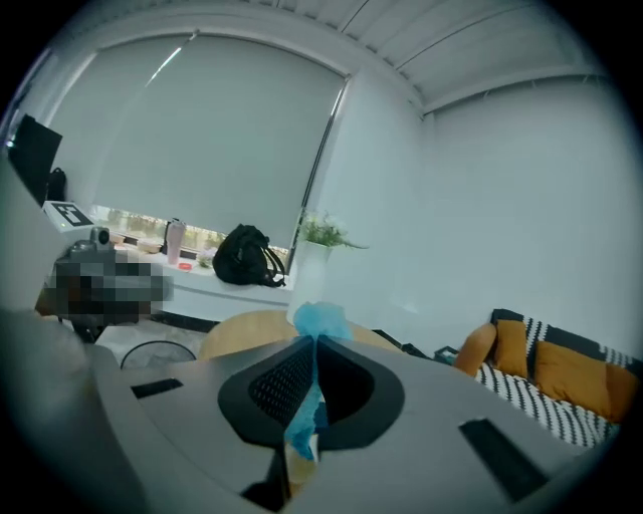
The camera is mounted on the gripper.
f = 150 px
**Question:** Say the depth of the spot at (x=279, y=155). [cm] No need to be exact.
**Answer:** 99 centimeters.

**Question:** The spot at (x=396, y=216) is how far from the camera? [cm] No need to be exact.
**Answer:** 120 centimeters.

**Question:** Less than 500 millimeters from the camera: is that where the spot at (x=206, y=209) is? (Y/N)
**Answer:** N.

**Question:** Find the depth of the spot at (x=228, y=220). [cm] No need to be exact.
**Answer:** 94 centimeters.

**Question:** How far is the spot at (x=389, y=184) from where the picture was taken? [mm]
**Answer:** 1128 millimeters.

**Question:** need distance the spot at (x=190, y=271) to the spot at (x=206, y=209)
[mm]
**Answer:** 443 millimeters.

